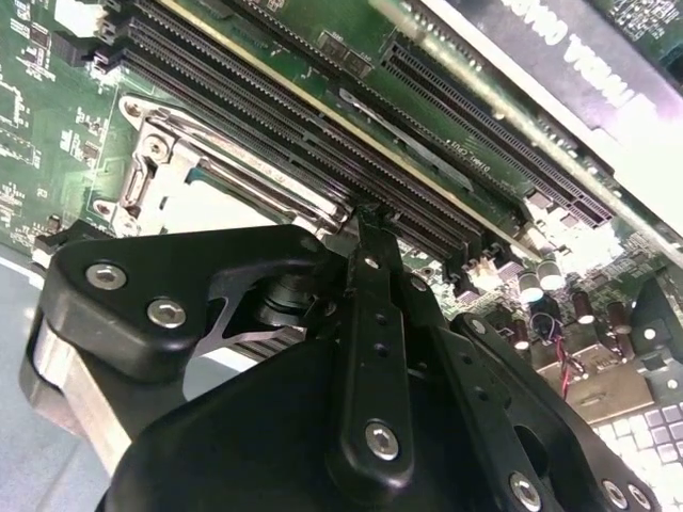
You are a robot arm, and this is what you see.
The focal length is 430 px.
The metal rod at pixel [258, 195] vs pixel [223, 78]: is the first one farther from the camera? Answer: Yes
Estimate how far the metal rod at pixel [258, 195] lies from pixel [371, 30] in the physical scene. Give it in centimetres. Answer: 6.9 cm
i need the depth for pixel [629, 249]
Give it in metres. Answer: 0.153 m
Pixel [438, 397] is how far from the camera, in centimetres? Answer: 8.5 cm
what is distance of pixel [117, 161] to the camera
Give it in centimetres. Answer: 16.1 cm
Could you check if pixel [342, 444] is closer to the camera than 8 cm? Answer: Yes
